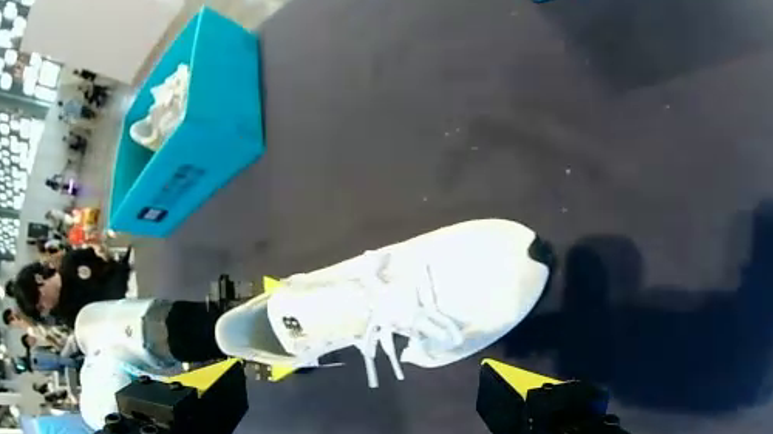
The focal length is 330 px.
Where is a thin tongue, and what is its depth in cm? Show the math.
Location: (326, 315)
Opposite edges: (316, 285), (320, 349)
Span in the image = sqrt((320 - 316)**2 + (349 - 285)**2) = 64 px
True span ~ 4.8 cm
Depth = focal length * true span / span in the image = 330 * 4.8 / 64 = 24.8 cm
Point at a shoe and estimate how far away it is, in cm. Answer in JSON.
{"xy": [450, 288], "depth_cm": 21.3}
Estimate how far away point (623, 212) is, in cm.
20.3
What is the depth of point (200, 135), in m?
0.371
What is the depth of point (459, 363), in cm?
26.9
